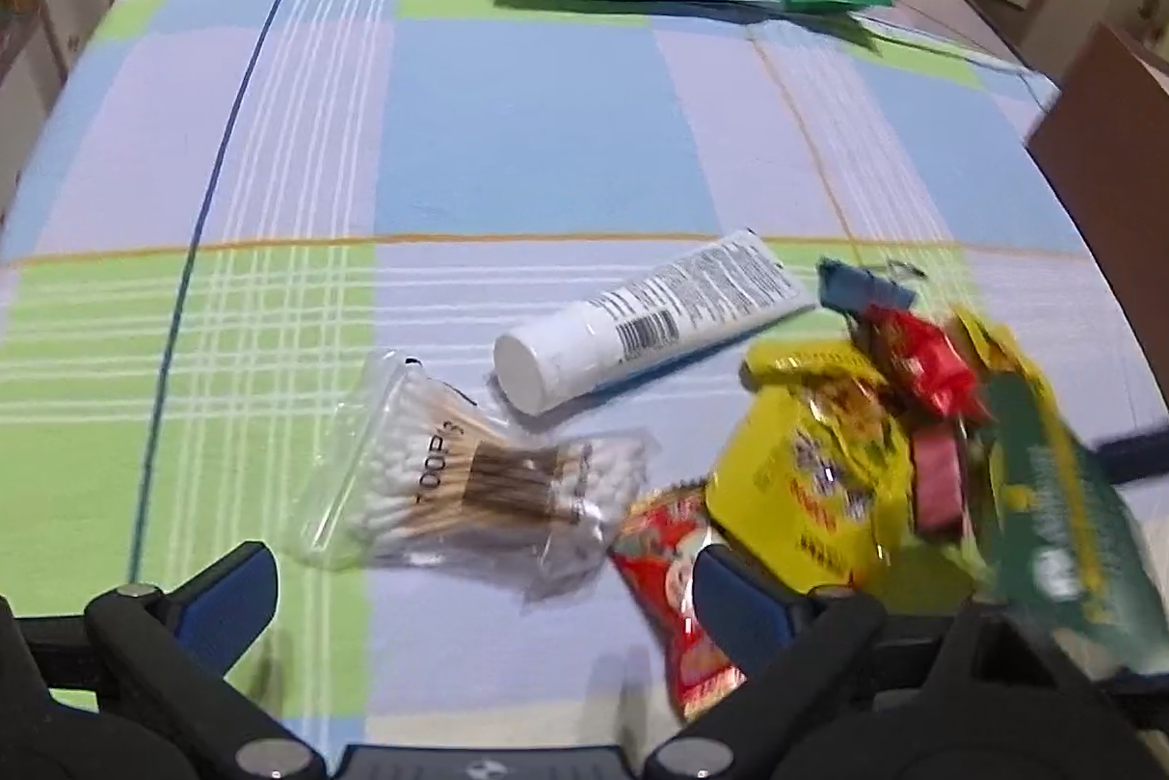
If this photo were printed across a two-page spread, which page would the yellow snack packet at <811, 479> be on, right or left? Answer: Right
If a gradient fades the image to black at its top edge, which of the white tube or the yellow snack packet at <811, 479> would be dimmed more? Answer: The white tube
